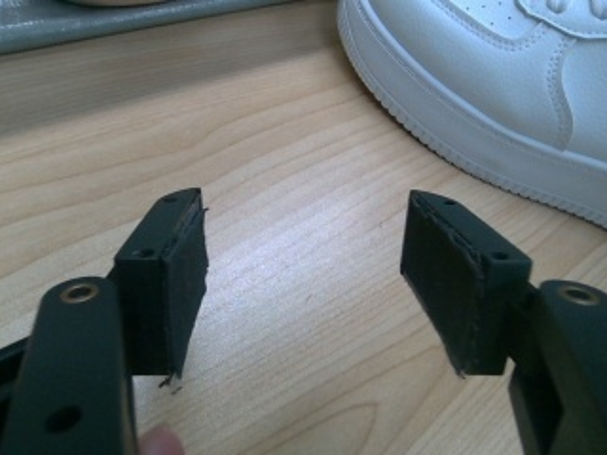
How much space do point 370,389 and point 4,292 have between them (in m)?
0.12

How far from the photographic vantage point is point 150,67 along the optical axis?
0.615 feet

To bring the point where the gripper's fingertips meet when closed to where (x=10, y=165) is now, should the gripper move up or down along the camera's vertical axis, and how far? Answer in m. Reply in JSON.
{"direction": "up", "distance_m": 0.018}

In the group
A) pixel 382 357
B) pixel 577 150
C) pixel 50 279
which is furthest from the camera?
pixel 577 150

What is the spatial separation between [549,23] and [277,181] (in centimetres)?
13.5

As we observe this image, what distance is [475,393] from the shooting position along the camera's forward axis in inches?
5.97

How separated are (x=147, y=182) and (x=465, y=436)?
0.480ft

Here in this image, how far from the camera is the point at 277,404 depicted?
0.13 metres

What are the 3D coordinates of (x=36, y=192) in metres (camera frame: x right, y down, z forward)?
(-0.095, -0.013, 0.141)

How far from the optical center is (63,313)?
0.213 ft

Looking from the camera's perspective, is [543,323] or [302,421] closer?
[543,323]

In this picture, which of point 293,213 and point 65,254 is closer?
point 65,254

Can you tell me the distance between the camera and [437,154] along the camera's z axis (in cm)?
21.5

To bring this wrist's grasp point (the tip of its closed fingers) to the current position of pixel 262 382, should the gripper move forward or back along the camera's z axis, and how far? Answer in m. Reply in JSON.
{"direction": "forward", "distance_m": 0.024}

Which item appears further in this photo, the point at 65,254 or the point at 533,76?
the point at 533,76

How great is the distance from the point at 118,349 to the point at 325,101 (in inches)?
6.98

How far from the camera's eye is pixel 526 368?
0.251ft

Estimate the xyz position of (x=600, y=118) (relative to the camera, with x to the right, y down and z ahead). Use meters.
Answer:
(0.132, -0.049, 0.190)

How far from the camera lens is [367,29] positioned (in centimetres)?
20.5

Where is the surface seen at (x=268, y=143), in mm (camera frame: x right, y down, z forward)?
(-16, -38, 185)

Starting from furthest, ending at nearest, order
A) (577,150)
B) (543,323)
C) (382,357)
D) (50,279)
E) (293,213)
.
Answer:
(577,150) > (293,213) > (382,357) > (50,279) > (543,323)

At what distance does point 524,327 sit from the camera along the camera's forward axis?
7.8cm

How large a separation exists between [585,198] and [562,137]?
0.128ft

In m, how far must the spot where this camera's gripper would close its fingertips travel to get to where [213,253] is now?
0.05

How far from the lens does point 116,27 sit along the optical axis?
190 millimetres

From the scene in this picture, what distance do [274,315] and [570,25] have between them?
0.18 m

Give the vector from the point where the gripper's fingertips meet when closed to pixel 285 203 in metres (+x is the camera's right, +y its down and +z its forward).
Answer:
(-0.006, -0.005, 0.063)
